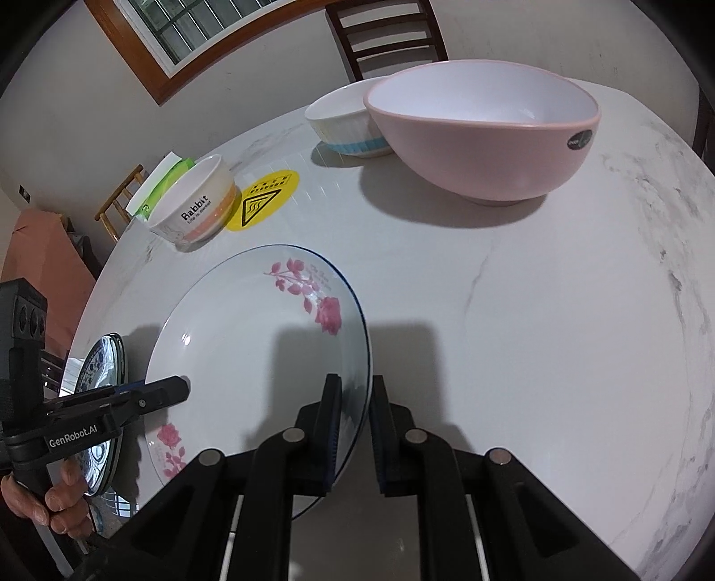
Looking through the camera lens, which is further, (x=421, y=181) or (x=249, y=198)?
(x=249, y=198)

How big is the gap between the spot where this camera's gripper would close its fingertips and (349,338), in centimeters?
2.3

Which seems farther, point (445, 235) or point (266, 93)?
point (266, 93)

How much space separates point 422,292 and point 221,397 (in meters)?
0.138

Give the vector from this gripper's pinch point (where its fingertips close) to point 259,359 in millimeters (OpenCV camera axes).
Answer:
(-58, -6, 29)

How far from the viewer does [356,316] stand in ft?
0.409

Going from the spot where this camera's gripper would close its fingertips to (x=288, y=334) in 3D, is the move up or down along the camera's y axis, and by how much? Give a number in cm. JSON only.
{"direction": "up", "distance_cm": 2.1}

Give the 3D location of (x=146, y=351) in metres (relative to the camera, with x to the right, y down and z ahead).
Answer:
(-0.208, 0.043, 0.217)

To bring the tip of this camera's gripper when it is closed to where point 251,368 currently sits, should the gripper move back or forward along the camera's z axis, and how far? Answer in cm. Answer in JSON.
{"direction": "forward", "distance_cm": 2.8}

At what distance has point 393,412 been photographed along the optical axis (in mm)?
92

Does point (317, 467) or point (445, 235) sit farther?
point (445, 235)

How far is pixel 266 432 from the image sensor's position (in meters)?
0.134

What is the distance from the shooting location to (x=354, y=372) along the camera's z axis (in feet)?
0.392

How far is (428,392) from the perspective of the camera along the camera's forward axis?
0.400 feet

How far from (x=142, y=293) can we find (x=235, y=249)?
6.91 inches

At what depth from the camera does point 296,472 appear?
6.5 centimetres

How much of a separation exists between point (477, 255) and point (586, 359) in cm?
8.6

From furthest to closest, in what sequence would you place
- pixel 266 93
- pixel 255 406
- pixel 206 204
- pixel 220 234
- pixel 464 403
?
pixel 266 93 → pixel 220 234 → pixel 206 204 → pixel 255 406 → pixel 464 403

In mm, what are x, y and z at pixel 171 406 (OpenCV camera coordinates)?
(-129, 70, 155)

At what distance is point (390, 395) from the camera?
12.8 centimetres

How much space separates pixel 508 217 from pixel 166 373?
10.23 inches

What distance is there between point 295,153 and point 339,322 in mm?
268

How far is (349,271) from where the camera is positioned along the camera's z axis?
174 mm

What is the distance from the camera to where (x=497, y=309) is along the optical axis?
12.9 cm

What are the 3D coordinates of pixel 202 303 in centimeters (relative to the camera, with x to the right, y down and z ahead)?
(-10.9, -0.4, 17.7)

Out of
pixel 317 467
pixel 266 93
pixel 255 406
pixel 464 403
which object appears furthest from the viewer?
pixel 266 93
